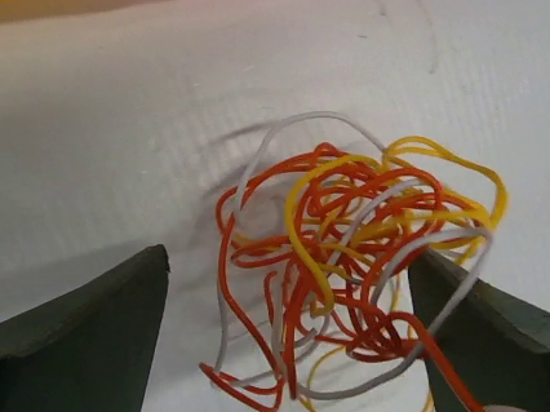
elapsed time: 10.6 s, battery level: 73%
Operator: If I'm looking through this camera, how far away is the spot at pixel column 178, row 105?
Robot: Its depth is about 166 millimeters.
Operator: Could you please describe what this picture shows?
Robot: A loose tangle of red-orange, yellow and grey strands sits between two dark gripper fingers, above a pale surface.
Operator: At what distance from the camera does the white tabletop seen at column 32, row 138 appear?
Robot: That's 153 millimeters.
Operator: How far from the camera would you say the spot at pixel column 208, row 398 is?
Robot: The spot at pixel column 208, row 398 sits about 173 millimeters away.
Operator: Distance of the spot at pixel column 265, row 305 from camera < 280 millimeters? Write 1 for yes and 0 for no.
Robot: 1
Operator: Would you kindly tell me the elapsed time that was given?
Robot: The elapsed time given is 10.6 seconds.
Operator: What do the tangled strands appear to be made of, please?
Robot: Possibly plastic-coated wire
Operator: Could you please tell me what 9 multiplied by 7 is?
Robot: Sixty-three
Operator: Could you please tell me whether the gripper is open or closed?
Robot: The gripper appears to be open, with its fingers apart.
